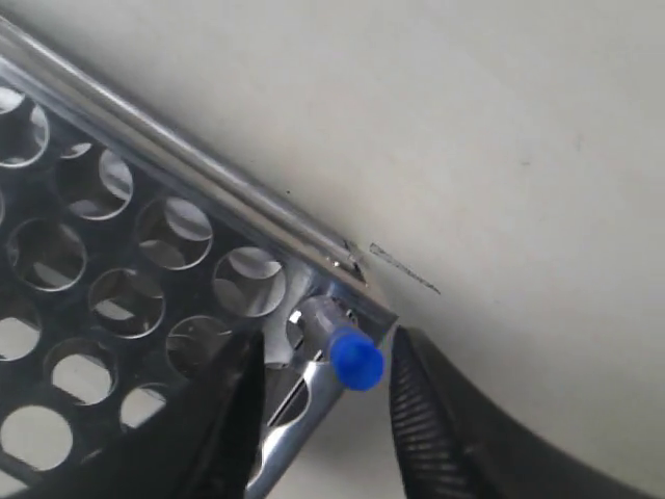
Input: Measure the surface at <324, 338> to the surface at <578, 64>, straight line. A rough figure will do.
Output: It's about 7 inches.
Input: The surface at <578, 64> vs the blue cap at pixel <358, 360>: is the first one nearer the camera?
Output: No.
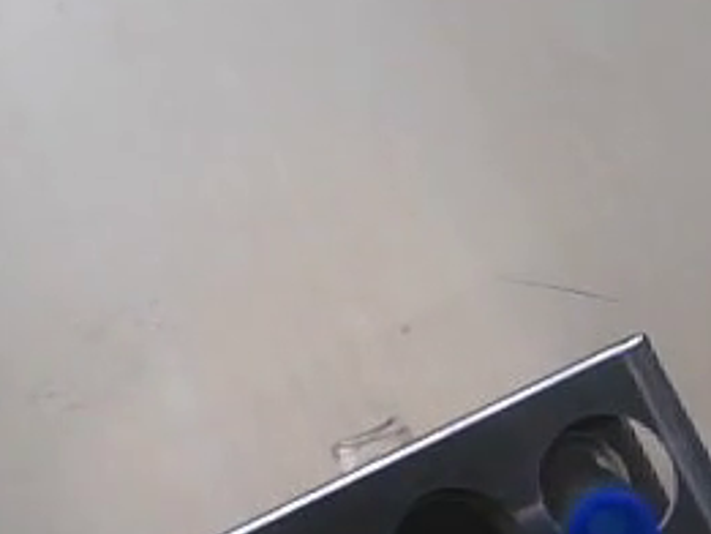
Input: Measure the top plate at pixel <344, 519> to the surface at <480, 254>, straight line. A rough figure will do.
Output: It's about 4 inches.
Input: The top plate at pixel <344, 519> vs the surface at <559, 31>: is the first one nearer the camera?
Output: Yes.
